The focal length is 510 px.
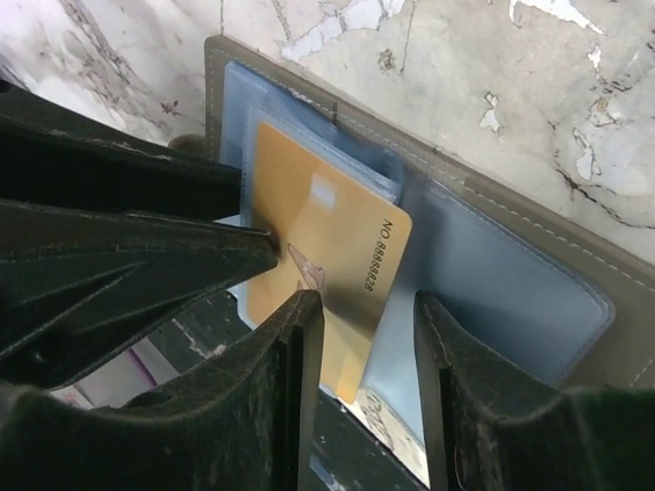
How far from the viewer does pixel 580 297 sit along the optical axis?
0.11 metres

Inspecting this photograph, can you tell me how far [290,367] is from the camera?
111mm

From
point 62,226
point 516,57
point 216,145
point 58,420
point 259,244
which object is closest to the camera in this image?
point 58,420

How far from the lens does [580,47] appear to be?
89 mm

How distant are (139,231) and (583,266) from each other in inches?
4.35

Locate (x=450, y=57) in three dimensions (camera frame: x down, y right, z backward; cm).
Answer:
(-4.2, 2.8, -11.0)

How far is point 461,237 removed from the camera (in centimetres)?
13.0

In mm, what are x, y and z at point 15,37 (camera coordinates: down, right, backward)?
(-115, -171, -294)

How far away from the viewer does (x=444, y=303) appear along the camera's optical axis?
5.73 inches

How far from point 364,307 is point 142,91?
0.462 ft

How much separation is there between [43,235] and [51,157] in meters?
0.03

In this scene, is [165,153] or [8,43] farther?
[8,43]

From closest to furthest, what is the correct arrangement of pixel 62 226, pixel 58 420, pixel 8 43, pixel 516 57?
pixel 58 420 → pixel 516 57 → pixel 62 226 → pixel 8 43

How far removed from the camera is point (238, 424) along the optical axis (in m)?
0.07

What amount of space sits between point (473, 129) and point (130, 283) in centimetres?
10.3

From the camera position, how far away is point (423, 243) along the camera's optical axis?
0.14 metres

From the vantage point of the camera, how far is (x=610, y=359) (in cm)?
11.4

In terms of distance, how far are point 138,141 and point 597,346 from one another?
13.9cm

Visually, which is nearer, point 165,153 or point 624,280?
point 624,280

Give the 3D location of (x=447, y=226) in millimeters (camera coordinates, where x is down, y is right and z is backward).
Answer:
(-5, 32, -132)

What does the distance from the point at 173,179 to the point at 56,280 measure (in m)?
0.04

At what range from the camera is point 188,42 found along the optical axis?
179 mm

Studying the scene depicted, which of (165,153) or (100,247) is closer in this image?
(100,247)
